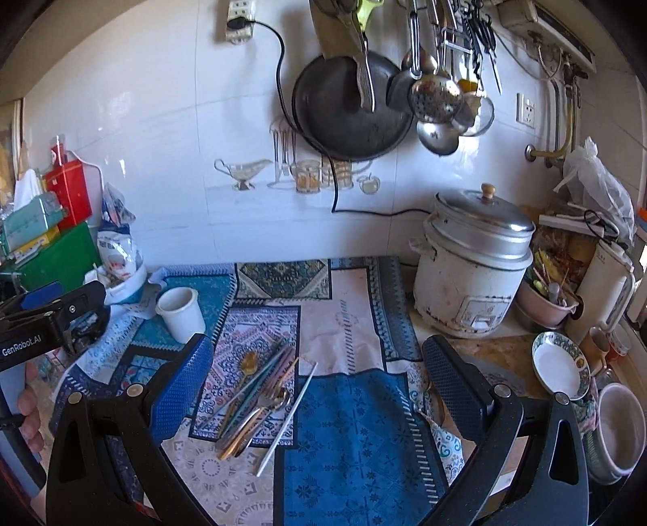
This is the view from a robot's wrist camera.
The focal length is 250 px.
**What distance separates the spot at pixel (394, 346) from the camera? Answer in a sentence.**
It's 0.473 metres away.

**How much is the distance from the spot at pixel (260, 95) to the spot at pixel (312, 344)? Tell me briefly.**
Approximately 0.529 metres.

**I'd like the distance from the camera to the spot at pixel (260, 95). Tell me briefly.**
Depth: 0.425 metres.

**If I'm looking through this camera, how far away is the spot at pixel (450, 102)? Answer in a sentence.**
That's 0.353 metres.

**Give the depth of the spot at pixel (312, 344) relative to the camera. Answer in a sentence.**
It's roughly 0.482 metres from the lens.

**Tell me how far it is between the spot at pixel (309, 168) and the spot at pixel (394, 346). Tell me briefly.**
roughly 0.417 metres

